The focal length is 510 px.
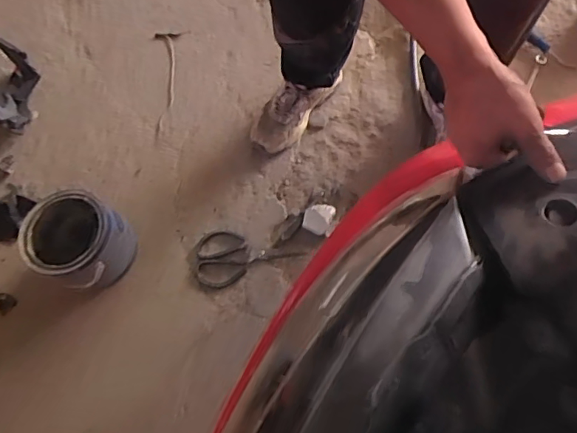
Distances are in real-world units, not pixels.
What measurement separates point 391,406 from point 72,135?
1.097m

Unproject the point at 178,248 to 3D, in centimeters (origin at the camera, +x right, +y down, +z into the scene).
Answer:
(-22.2, 6.0, 112.6)

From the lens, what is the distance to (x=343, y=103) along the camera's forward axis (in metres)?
1.230

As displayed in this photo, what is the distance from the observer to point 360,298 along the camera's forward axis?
0.399m

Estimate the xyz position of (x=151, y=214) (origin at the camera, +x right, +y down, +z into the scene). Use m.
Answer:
(-0.284, -0.011, 1.149)

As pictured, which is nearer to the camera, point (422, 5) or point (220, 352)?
point (422, 5)

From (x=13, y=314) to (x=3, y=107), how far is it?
44.5cm

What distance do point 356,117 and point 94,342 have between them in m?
0.722

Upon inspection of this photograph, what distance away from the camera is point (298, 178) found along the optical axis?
117.4 cm

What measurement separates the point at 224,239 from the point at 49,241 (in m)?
0.332

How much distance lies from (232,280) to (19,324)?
0.401m

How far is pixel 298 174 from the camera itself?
117.8 cm

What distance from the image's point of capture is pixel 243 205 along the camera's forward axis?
1151mm

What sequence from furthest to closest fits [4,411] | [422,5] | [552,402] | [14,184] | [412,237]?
[14,184] → [4,411] → [412,237] → [422,5] → [552,402]

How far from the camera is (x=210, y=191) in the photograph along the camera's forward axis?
45.95 inches

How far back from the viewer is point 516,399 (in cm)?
32.4

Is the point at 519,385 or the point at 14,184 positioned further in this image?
the point at 14,184

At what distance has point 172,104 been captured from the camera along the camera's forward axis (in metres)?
1.253

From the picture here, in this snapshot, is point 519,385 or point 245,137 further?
point 245,137

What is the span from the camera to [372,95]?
1.234m

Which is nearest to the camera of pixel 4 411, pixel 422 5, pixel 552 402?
pixel 552 402

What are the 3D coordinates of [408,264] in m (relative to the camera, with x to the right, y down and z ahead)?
(0.090, 0.034, 0.382)

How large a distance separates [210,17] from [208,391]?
89.0 centimetres
